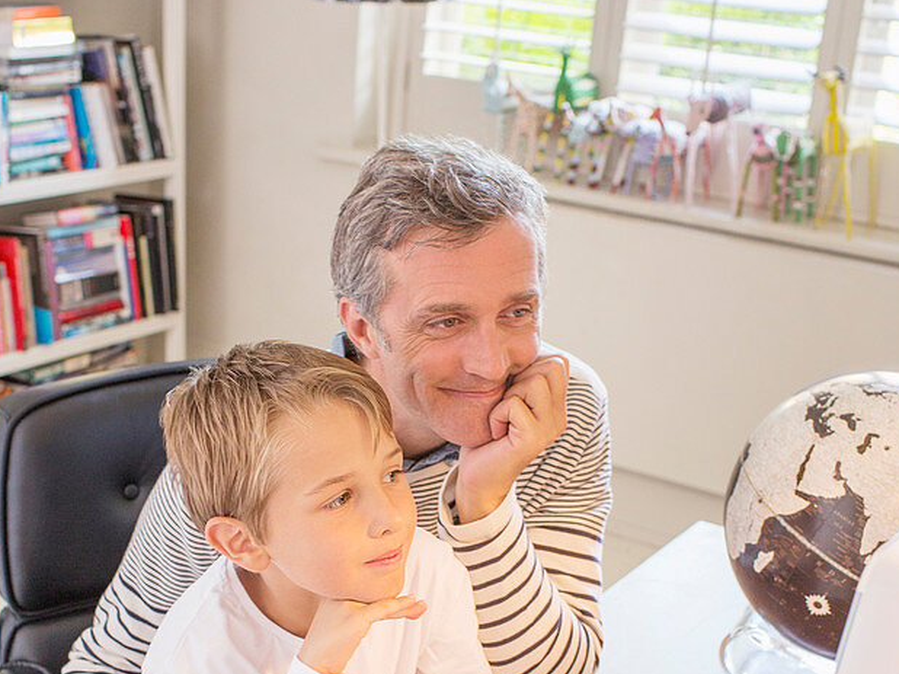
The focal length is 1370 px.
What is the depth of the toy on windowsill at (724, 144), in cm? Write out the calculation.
Opposite edges: (712, 85), (706, 201)
True size ≈ 27.8 cm
Size in pixels = √((712 - 706)² + (201 - 85)²) = 116 px
Depth = focal length · true size / size in pixels = 1370 · 27.8 / 116 = 328.3 cm
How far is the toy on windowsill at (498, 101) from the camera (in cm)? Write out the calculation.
Opposite edges: (487, 65), (509, 141)
True size ≈ 20.5 cm
Size in pixels = √((509 - 487)² + (141 - 65)²) = 79 px
Depth = focal length · true size / size in pixels = 1370 · 20.5 / 79 = 355.5 cm
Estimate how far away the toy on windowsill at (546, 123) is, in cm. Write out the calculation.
Opposite edges: (568, 48), (568, 182)
True size ≈ 34.1 cm
Size in pixels = 182 - 48 = 134 px
Depth = focal length · true size / size in pixels = 1370 · 34.1 / 134 = 348.6 cm
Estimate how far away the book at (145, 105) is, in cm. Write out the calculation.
Opposite edges: (132, 37), (158, 158)
True size ≈ 33.4 cm
Size in pixels = √((158 - 132)² + (158 - 37)²) = 124 px
Depth = focal length · true size / size in pixels = 1370 · 33.4 / 124 = 369.0 cm
